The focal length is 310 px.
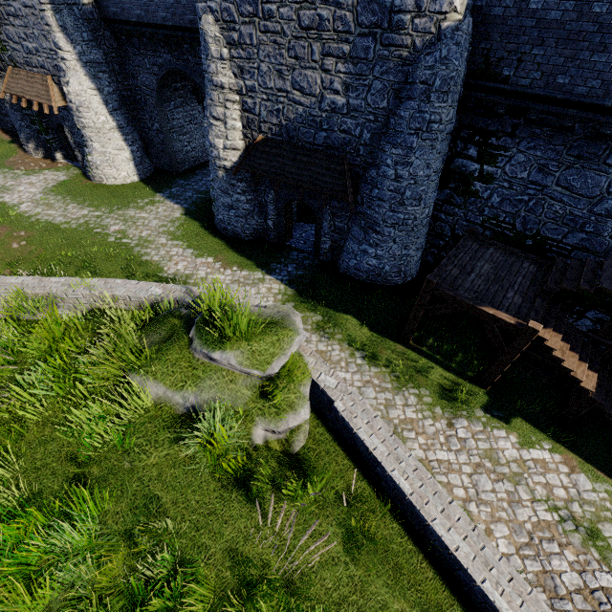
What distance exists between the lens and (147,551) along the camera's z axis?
12.1 feet

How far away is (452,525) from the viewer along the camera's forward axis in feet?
13.5

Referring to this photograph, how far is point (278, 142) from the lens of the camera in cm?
1334

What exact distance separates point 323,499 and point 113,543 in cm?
266

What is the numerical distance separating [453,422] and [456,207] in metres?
8.82

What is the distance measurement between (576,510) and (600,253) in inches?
332

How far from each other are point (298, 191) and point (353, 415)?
12.0m

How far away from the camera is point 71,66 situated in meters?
17.2

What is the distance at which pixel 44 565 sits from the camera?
3396 millimetres

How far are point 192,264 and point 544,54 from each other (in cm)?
1520

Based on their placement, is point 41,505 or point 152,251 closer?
point 41,505

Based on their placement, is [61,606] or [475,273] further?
[475,273]

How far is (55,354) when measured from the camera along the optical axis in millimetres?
5270

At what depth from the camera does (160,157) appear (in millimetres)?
22750

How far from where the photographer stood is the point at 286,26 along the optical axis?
34.9 ft

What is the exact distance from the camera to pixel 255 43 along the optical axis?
452 inches

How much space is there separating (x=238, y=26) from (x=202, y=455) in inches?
569

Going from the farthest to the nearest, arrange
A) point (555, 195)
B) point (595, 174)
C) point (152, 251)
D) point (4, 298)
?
point (152, 251), point (555, 195), point (595, 174), point (4, 298)

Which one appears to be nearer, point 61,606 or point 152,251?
point 61,606

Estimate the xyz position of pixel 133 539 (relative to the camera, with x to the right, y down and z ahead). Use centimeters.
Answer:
(-212, 287, 376)

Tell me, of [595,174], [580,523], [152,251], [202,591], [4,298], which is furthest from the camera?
[152,251]

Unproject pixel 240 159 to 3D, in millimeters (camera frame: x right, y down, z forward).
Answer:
(-3172, -7109, 14820)

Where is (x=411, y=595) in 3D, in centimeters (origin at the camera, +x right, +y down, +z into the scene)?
(129, 354, 374)
